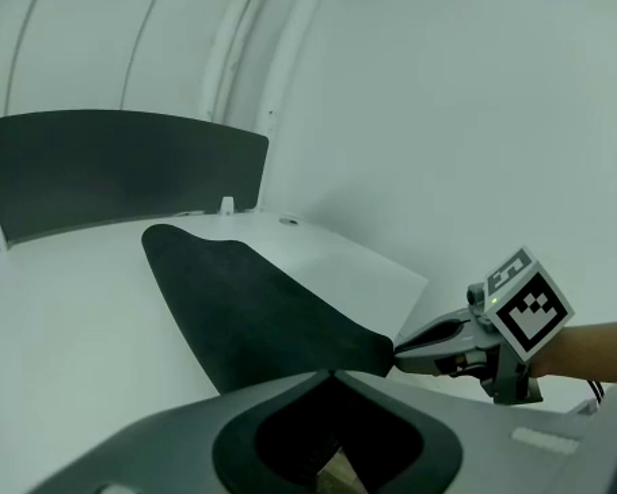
Calculate the distance from the spot at (x=418, y=152) to the spot at (x=166, y=329). Answer in millimetres.
About 696 mm apart.

So how far away from us is the spot at (x=186, y=357) in this picture? Answer in millimetres.
I'd estimate 177 mm.

The spot at (x=495, y=292) and the spot at (x=252, y=182): which is further from the camera?
The spot at (x=252, y=182) is further.

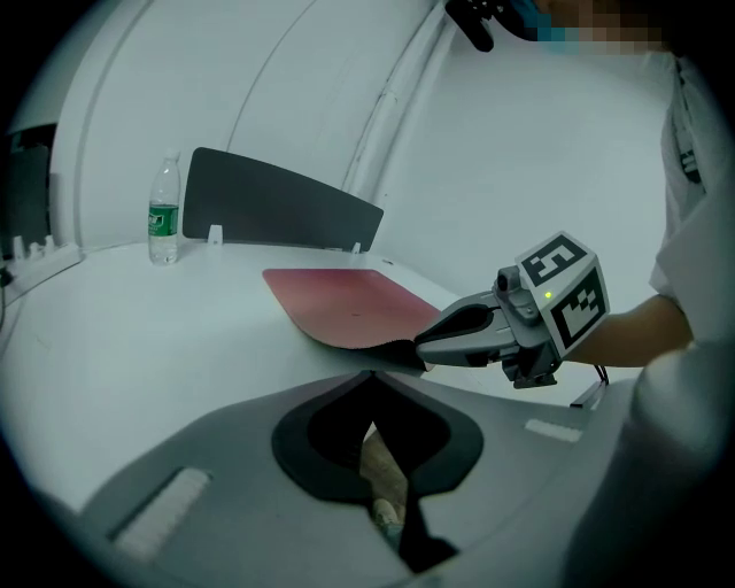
Calculate the distance from the spot at (x=277, y=276) to the spot at (x=238, y=300). Answer in millimetres.
About 133 mm apart.

So how far away from us is the spot at (x=277, y=276) in this picture? Answer in millimetres.
I'd estimate 380 mm.

The spot at (x=512, y=295) and the spot at (x=238, y=300): which is further from the camera?
The spot at (x=238, y=300) is further.

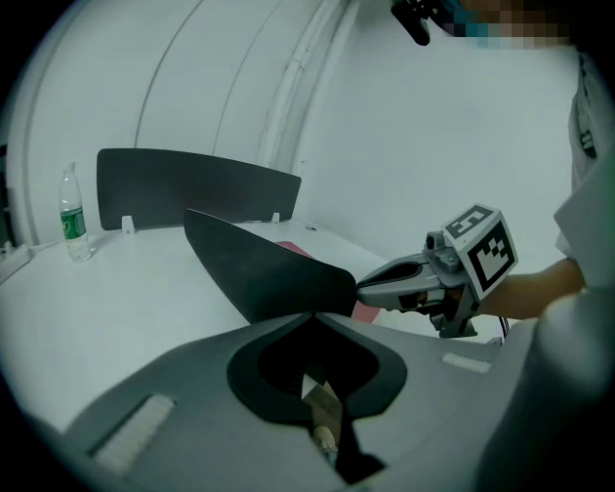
Calculate the distance from the spot at (x=279, y=112) to the spot at (x=339, y=139). Answer in millimetres.
About 383 mm apart.

So how far away from us is the spot at (x=399, y=249) in this picture? Answer in millimetres.
I'd estimate 657 mm.

The spot at (x=350, y=231) and the spot at (x=279, y=112): which is further from the camera?
The spot at (x=350, y=231) is further.

